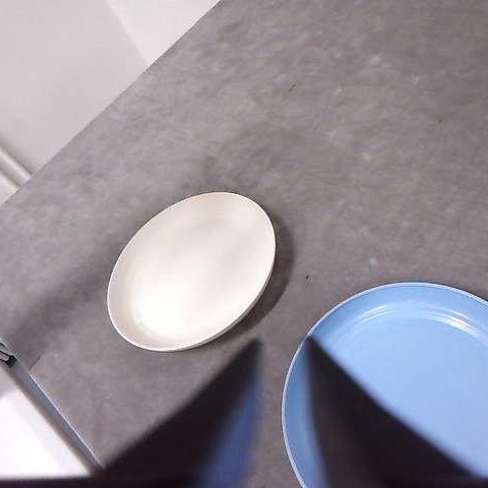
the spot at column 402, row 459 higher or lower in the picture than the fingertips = lower
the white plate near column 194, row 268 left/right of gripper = left
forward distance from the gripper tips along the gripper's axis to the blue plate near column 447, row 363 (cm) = 20.1
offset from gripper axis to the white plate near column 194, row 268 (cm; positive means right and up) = (-9.7, -14.2)
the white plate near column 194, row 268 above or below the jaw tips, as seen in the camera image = above
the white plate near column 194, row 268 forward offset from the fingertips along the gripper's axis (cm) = 36.6
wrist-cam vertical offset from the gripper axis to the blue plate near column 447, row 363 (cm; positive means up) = -14.9
